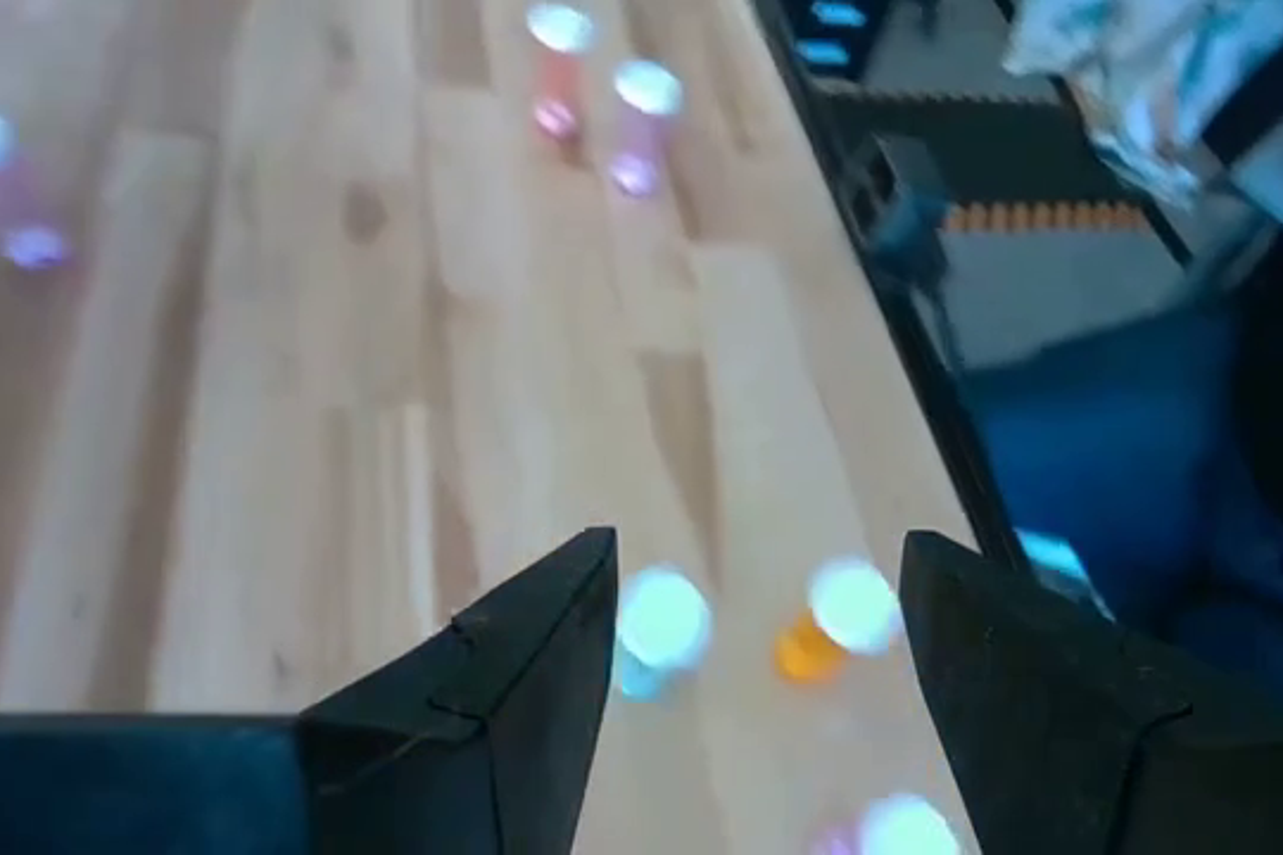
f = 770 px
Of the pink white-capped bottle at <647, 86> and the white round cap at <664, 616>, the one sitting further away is the pink white-capped bottle.
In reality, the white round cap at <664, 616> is 30 mm wide.
